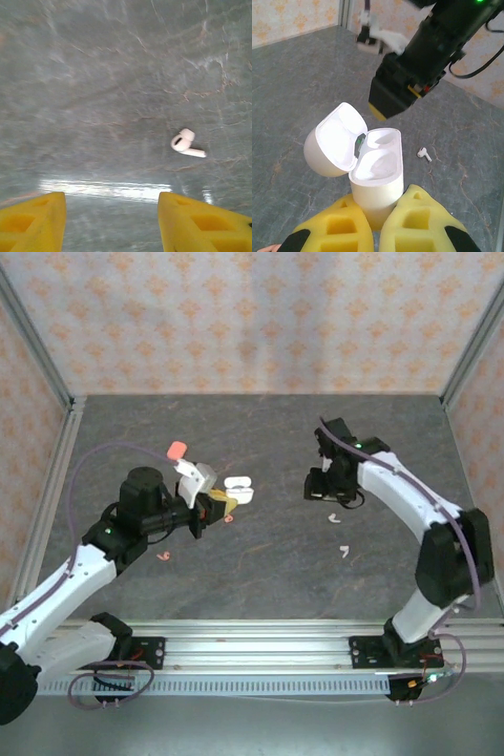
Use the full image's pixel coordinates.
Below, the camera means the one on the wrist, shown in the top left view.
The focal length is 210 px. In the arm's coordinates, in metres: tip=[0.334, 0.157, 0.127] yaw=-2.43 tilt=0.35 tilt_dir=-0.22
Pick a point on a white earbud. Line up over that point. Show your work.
White earbud: pixel (185, 144)
Going straight down, the gripper lands at: (136, 140)
Gap right in the picture ≈ 0.044 m
Gap up in the picture ≈ 0.002 m
Picture right, in the arm's axes = (cos(yaw), sin(yaw)) = (cos(-2.43), sin(-2.43)) = (-0.757, -0.653)
Picture up, in the arm's axes = (-sin(yaw), cos(yaw)) = (0.653, -0.757)
Move = gap right × picture right + gap up × picture up = 0.044 × (-0.757, -0.653) + 0.002 × (0.653, -0.757) = (-0.032, -0.030) m
Target = tip + move = (0.334, 0.157) + (-0.032, -0.030) = (0.302, 0.127) m
Distance to move = √((-0.032)² + (-0.030)²) = 0.044 m
Lined up before the move (within 0.02 m)? 0.044 ≥ 0.02, so no
